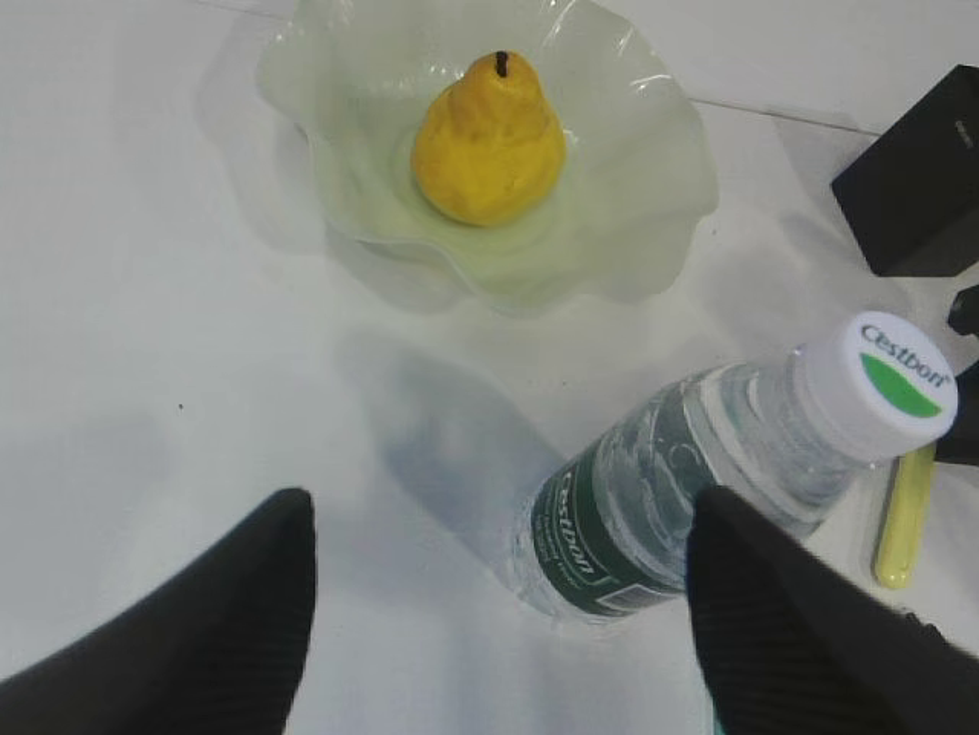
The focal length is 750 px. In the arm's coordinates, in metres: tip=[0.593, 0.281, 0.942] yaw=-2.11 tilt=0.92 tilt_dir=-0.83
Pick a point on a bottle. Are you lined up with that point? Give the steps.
Bottle: at (783, 432)
Going straight down, the gripper lands at: (316, 660)
Offset right in the picture ≈ 0.083 m
Offset up in the picture ≈ 0.040 m
Picture right, in the arm's axes = (cos(yaw), sin(yaw)) = (cos(-2.11), sin(-2.11)) = (-0.513, -0.858)
Picture up, in the arm's axes = (-sin(yaw), cos(yaw)) = (0.858, -0.513)
Move = offset right × picture right + offset up × picture up = 0.083 × (-0.513, -0.858) + 0.040 × (0.858, -0.513) = (-0.008, -0.092) m
New position = tip + move = (0.593, 0.281) + (-0.008, -0.092) = (0.585, 0.189) m
Length of the move = √((-0.008)² + (-0.092)²) = 0.092 m
Lined up (within 0.02 m)? 0.092 ≥ 0.02, so no
